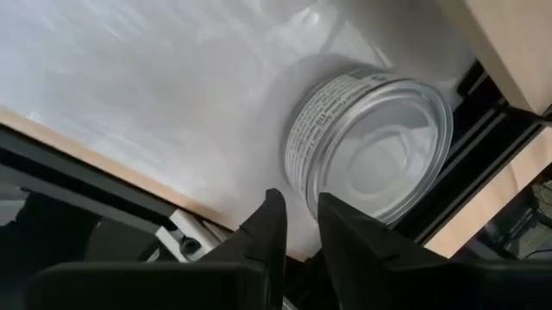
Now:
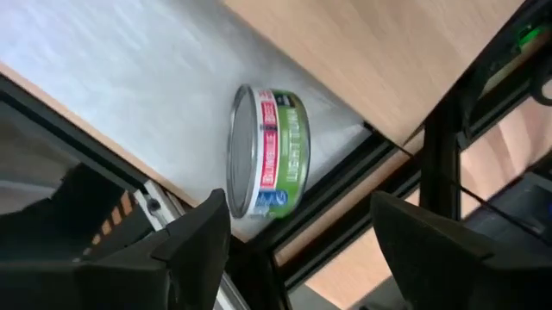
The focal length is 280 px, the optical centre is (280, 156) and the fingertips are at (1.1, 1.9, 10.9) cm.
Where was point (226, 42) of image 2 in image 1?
out of view
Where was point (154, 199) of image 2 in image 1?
[189, 236]
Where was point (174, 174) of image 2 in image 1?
[213, 195]
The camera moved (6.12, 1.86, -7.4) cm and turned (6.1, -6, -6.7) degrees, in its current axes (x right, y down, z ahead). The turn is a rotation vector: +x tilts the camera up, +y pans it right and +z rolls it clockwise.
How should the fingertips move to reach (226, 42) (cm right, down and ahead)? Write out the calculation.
In image 1: out of view, so can't triangulate
Depth: about 19.1 cm
Right of the camera = (x - centre x) * depth / focal length = (226 - 280) * 19.1 / 280 = -3.7 cm
Down from the camera = (y - centre y) * depth / focal length = (42 - 156) * 19.1 / 280 = -7.8 cm
Offset = (right, down, depth) - fingertips = (-3.7, -7.8, 19.1) - (1.1, 1.9, 10.9) = (-4.8, -9.7, 8.2) cm
Is that point where the fingertips would close? no
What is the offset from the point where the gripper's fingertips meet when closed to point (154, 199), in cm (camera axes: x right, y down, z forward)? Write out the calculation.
In image 1: (189, 236)
Lens distortion: small
Without the rotation = (189, 236) rotated by (-6.1, 6, 6.7) degrees = (208, 257)
Parallax in y = 257 - 199 = 58 px
Pixels from centre = 257 - 156 = 101 px
Depth = (focal length * move down - pixels from centre * move ahead) / parallax = (280 * 1.86 - 101 * (-7.4)) / 58 = (520.8 - (-747.4)) / 58 = 1268.2 / 58 = 21.9 cm
Right of the camera = (x - centre x) * depth / focal length = (154 - 280) * 21.9 / 280 = -9.9 cm
Down from the camera = (y - centre y) * depth / focal length = (199 - 156) * 21.9 / 280 = 3.4 cm
Offset = (right, down, depth) - fingertips = (-9.9, 3.4, 21.9) - (1.1, 1.9, 10.9) = (-11.0, 1.5, 11.0) cm
Is that point where the fingertips would close? no
